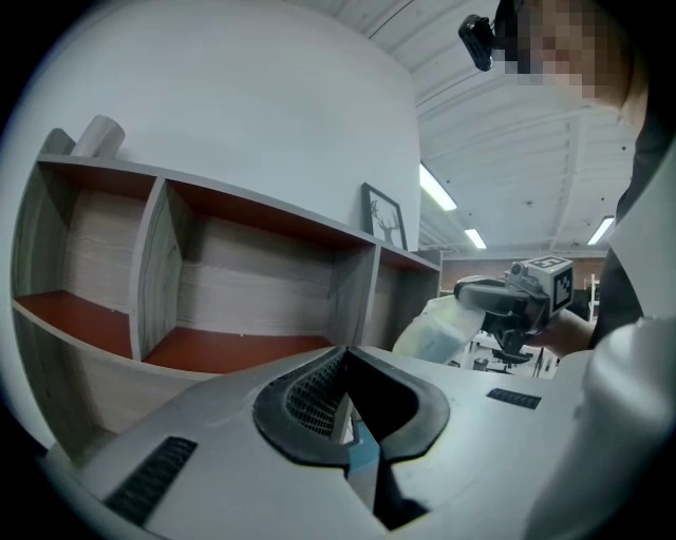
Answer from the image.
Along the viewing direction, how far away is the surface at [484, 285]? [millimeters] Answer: approx. 181 mm
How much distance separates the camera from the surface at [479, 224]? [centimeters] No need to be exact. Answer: approx. 270 cm
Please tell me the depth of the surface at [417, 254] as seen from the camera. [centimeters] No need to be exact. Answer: approx. 46 cm
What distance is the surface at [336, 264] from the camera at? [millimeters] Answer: approx. 360 mm
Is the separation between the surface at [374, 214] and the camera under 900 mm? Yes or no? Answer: yes
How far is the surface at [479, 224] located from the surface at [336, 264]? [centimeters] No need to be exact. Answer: approx. 385 cm
